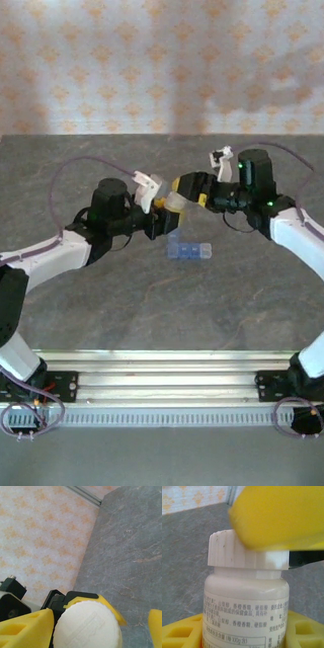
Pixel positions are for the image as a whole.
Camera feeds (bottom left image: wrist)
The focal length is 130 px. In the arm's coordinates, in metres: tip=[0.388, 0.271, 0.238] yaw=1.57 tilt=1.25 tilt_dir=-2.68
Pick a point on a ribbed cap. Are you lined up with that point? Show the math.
Ribbed cap: at (87, 625)
Where the gripper would land if lowered vertically: (101, 615)
Error right in the image ≈ 0.004 m
Error up in the image ≈ -0.008 m
Image right, in the arm's axes = (cos(yaw), sin(yaw)) = (cos(1.57), sin(1.57)) = (0.001, 1.000)
Image up, in the arm's axes = (-sin(yaw), cos(yaw)) = (-1.000, 0.001)
Move = error right × image right + error up × image up = 0.004 × (0.001, 1.000) + (-0.008) × (-1.000, 0.001) = (0.008, 0.004) m
New position = tip + move = (0.388, 0.271) + (0.008, 0.004) = (0.396, 0.275) m
Length of the move = √(0.008² + 0.004²) = 0.009 m
Lined up (within 0.02 m)? 0.009 < 0.02, so yes
